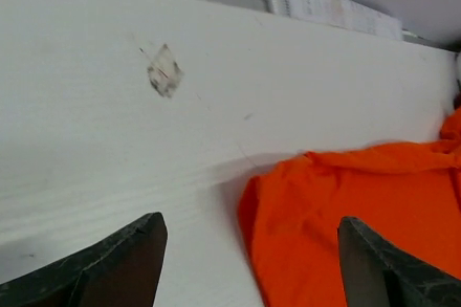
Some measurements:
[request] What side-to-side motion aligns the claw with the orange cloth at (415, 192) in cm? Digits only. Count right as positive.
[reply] 18.4
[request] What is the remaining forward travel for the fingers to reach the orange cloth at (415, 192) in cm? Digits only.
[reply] 21.6
